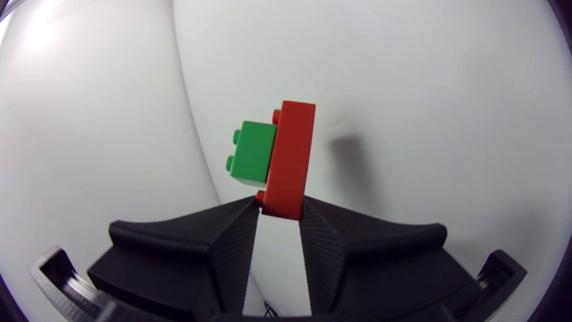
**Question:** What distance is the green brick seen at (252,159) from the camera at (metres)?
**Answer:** Looks like 0.113 m.

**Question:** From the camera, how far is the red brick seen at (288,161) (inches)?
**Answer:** Looks like 4.4 in.

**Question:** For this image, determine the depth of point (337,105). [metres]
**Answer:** Its depth is about 0.137 m.

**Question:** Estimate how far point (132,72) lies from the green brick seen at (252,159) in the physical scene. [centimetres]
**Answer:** Close to 70.6 cm.

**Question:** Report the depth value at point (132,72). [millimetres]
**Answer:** Close to 547 mm.

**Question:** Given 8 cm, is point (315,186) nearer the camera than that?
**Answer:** No.

